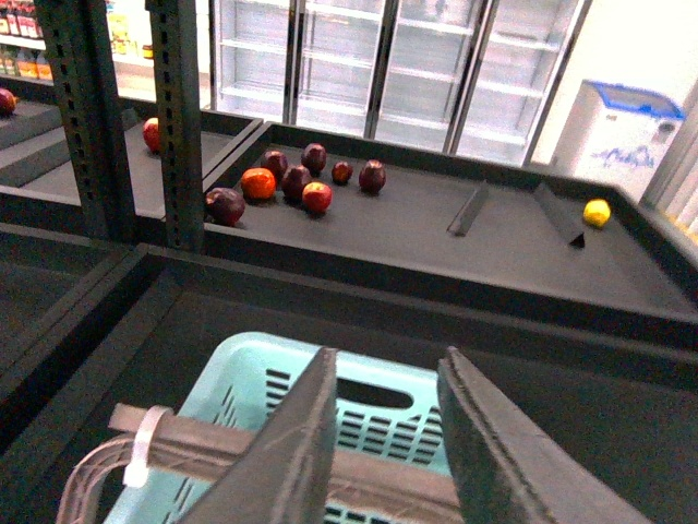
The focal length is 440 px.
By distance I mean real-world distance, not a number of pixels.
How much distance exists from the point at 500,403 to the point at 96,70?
771mm

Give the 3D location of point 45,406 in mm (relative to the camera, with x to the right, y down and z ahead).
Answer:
(-372, 171, 528)

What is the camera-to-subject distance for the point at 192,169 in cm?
70.6

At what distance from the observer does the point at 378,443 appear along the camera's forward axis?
470mm

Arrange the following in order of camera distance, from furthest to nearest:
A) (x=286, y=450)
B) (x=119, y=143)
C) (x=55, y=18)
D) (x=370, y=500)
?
(x=119, y=143)
(x=55, y=18)
(x=370, y=500)
(x=286, y=450)

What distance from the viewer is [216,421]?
1.299 feet

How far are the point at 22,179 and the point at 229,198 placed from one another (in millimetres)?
568

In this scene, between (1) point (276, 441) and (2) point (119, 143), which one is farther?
(2) point (119, 143)

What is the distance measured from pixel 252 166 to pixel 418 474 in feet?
4.02

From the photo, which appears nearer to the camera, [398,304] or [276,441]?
[276,441]

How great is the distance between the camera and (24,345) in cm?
55.6

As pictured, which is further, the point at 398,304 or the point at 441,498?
the point at 398,304

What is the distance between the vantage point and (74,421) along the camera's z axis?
535 mm

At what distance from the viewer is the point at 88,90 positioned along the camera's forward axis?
2.126ft

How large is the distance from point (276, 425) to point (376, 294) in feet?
2.23

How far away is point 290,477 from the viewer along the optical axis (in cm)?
6.3

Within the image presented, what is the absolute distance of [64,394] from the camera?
54.9cm

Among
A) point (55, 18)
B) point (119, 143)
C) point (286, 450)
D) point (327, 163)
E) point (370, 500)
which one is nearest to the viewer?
point (286, 450)

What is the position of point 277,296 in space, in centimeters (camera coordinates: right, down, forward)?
(-12.3, 5.0, 75.6)

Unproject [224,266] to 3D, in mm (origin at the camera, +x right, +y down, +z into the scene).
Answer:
(-214, -1, 749)

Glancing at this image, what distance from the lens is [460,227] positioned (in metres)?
1.17

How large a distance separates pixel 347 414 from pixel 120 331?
0.40m
